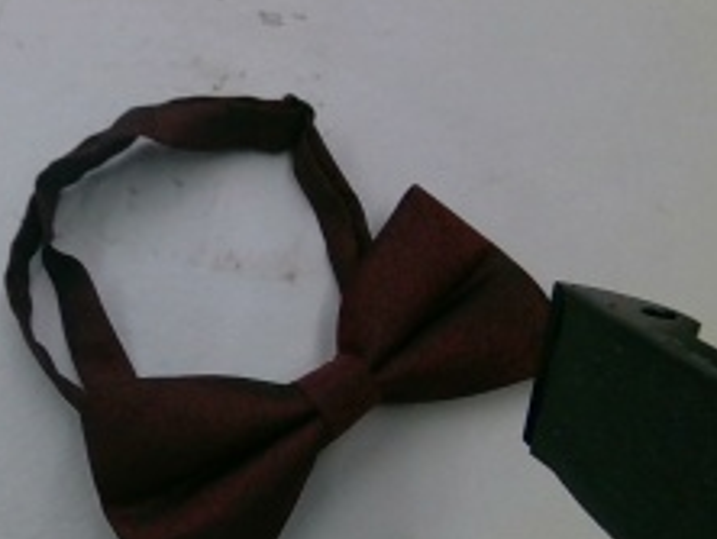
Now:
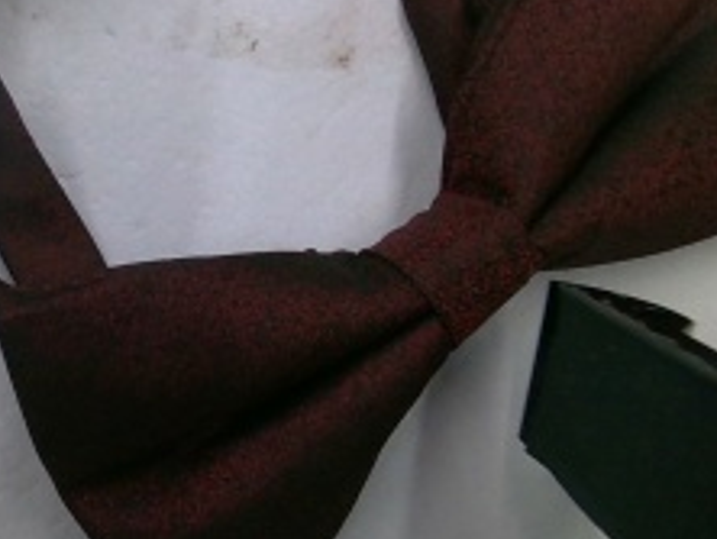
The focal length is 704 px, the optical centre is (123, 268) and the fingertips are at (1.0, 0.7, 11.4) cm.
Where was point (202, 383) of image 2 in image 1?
[187, 443]
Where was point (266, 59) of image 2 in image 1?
[244, 274]
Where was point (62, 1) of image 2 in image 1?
[128, 234]
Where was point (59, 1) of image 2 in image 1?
[126, 234]
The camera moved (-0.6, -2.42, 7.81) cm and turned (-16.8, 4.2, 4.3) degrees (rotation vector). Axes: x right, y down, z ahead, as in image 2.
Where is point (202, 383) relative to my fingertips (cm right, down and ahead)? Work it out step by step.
Same point in image 1: (187, 443)
Lens distortion: small
With the camera's turn undone = (187, 443) rotated by (16.8, -4.2, -4.3) degrees = (139, 230)
Disparity in y = 230 − 383 = -153 px
Pixels from centre = 230 − 268 = -38 px
Depth = (focal length × move down − pixels from centre × move ahead) / disparity = (704 × (-2.42) − (-38) × 7.81) / (-153) = (-1703.68 − (-296.78)) / (-153) = -1406.9 / (-153) = 9.2 cm
Right of the camera = (x − centre x) × depth / focal length = (202 − 123) × 9.2 / 704 = 1.0 cm
Down from the camera = (y − centre y) × depth / focal length = (383 − 268) × 9.2 / 704 = 1.5 cm
Offset = (right, down, depth) − fingertips = (1.0, 1.5, 9.2) − (1.0, 0.7, 11.4) = (0.0, 0.8, -2.2) cm
Between the fingers? yes
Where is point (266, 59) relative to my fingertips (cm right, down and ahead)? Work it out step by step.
Same point in image 1: (244, 274)
Lens distortion: small
With the camera's turn undone = (244, 274) rotated by (16.8, -4.2, -4.3) degrees = (187, 55)
Disparity in x = 187 − 266 = -79 px
Pixels from centre = 187 − 123 = 64 px
Depth = (focal length × move right − pixels from centre × move ahead) / disparity = (704 × (-0.6) − 64 × 7.81) / (-79) = (-422.4 − 499.84) / (-79) = -922.24 / (-79) = 11.7 cm
Right of the camera = (x − centre x) × depth / focal length = (266 − 123) × 11.7 / 704 = 2.4 cm
Down from the camera = (y − centre y) × depth / focal length = (59 − 268) × 11.7 / 704 = -3.5 cm
Offset = (right, down, depth) − fingertips = (2.4, -3.5, 11.7) − (1.0, 0.7, 11.4) = (1.4, -4.2, 0.3) cm
Between the fingers? no
